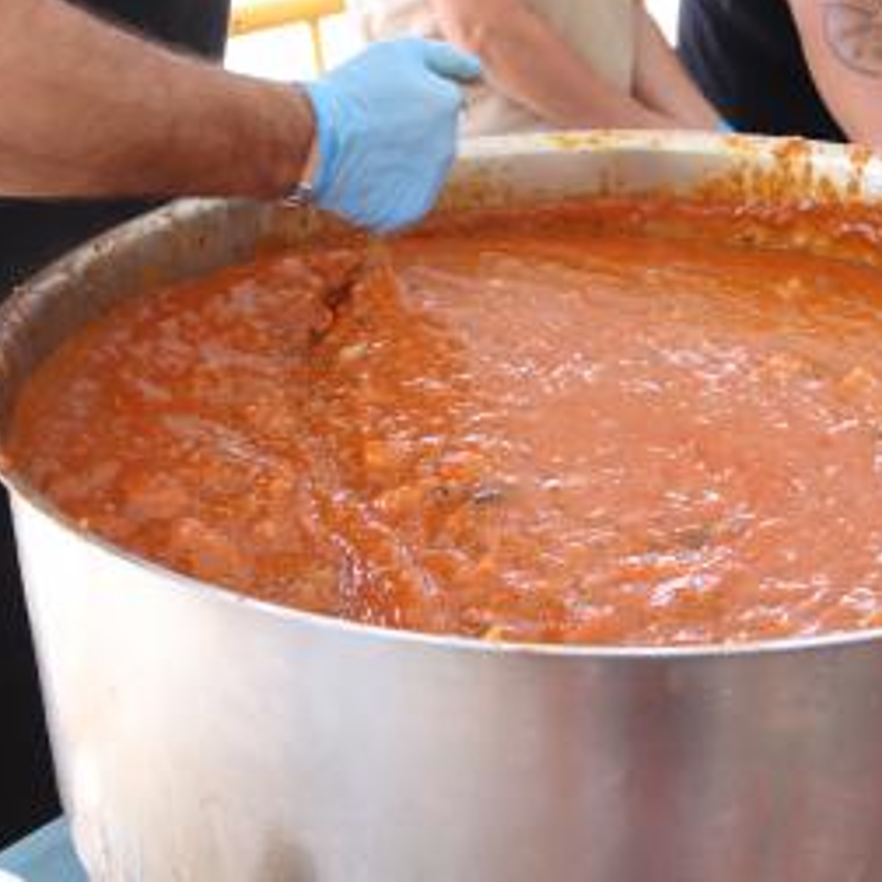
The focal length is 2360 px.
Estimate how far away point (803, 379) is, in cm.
133.8
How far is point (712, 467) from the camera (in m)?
1.238
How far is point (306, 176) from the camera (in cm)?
134.6
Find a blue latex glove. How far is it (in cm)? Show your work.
Location: (390, 131)
Edge pixels: (348, 218), (428, 43)
Apparent size = √((428 - 348)² + (218 - 43)²) = 192 px
Physical size ≈ 11.1 cm
Distance = focal length × physical size / apparent size = 2360 × 11.1 / 192 = 136.4 cm
